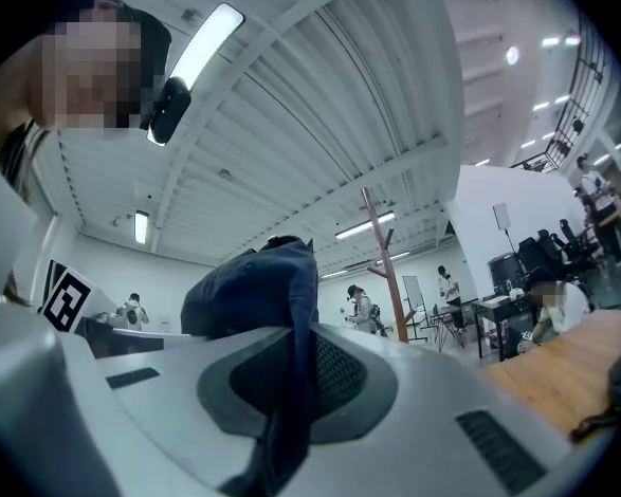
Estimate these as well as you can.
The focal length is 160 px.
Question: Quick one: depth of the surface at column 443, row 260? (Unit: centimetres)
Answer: 495.7

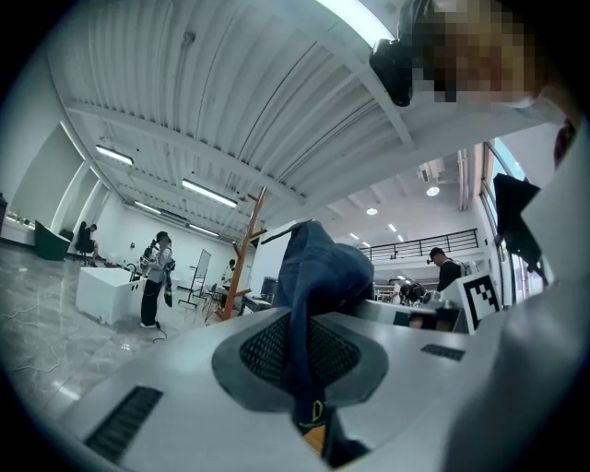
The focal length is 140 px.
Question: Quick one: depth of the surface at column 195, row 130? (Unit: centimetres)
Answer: 149.7

